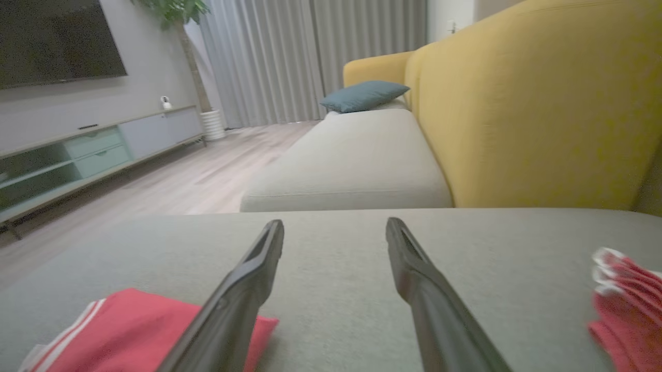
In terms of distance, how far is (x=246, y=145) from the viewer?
286.8 centimetres

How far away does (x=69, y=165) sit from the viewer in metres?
1.75

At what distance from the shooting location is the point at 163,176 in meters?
2.20

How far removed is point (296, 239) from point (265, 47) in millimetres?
3943

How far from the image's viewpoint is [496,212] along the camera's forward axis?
40.0 centimetres

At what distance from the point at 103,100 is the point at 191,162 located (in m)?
0.93

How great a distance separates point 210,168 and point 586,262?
241.8 centimetres

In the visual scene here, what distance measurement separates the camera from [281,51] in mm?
3472

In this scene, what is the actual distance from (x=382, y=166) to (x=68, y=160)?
7.522ft

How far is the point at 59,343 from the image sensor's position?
8.63 inches

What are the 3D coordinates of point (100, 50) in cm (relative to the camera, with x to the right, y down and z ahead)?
(-206.3, -139.1, 215.0)

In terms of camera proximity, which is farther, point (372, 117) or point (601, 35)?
point (372, 117)

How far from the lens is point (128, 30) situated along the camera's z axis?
2456 mm

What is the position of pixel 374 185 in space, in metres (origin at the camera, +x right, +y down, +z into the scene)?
(0.103, -0.050, 0.614)

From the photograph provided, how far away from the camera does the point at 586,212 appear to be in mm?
377

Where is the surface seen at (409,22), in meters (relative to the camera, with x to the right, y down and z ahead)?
(0.953, -2.249, 3.062)

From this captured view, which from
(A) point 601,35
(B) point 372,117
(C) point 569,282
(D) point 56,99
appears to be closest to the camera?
(C) point 569,282

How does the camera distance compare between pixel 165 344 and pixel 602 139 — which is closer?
pixel 165 344

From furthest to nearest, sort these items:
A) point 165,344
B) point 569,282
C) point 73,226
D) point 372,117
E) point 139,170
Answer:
point 139,170
point 73,226
point 372,117
point 569,282
point 165,344

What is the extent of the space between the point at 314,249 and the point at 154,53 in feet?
11.71

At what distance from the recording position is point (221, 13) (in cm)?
340.2

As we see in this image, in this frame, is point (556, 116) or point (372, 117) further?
point (372, 117)

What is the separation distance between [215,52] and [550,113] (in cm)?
437.3
